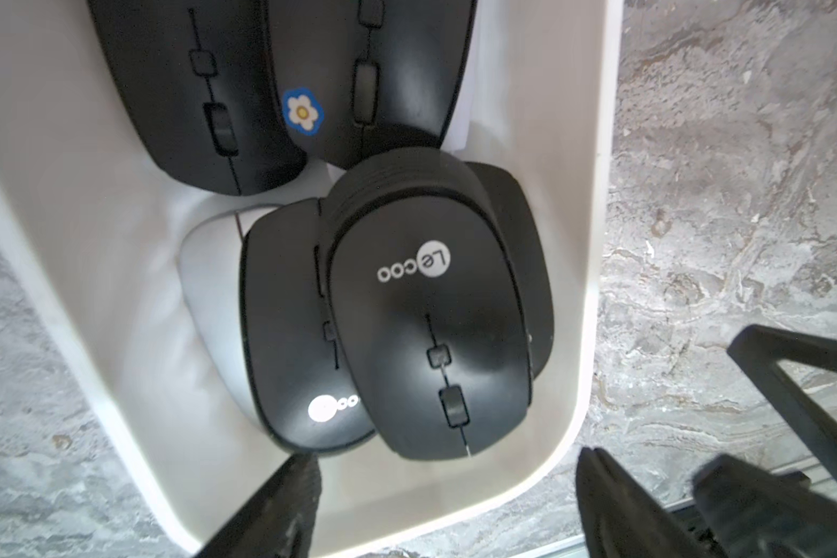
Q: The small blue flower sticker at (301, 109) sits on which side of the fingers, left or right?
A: To center on the small blue flower sticker at (301, 109), the arm must translate left.
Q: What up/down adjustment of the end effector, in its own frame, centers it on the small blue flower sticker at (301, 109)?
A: Relative to where the jaws point in the wrist view, the small blue flower sticker at (301, 109) is 7.8 centimeters up.
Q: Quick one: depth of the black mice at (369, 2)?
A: The black mice at (369, 2) lies at roughly 8.9 centimeters from the camera.
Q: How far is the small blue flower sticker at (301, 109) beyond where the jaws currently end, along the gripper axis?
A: Along the tool axis, the small blue flower sticker at (301, 109) sits beyond the tool tip by 4.4 centimeters.
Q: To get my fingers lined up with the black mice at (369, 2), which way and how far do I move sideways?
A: The lateral offset of the black mice at (369, 2) from the gripper fingertips is 1.9 centimeters to the left.
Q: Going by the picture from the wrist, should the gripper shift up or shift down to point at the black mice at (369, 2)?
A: To aim directly at the black mice at (369, 2), the end effector must shift, in its own camera frame, up.
